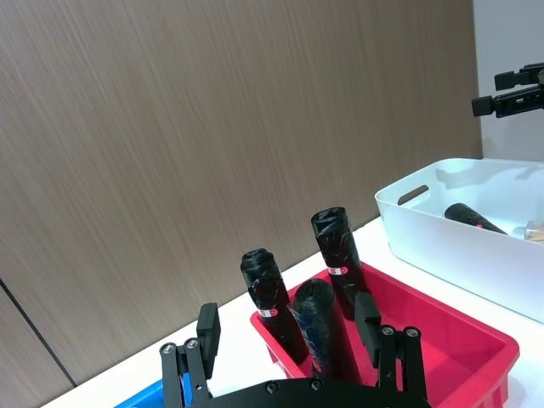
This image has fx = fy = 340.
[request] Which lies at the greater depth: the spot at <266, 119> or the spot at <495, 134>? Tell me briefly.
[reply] The spot at <495, 134> sits farther back.
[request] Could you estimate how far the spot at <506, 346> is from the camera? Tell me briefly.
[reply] Roughly 11.5 inches from the viewpoint.
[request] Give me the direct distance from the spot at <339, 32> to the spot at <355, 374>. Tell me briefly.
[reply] roughly 22.0 inches
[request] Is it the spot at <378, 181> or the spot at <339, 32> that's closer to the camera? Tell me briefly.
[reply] The spot at <339, 32> is the nearer one.
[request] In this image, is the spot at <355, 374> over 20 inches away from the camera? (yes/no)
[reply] no
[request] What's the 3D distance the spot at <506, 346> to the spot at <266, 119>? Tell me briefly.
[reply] Roughly 17.6 inches.
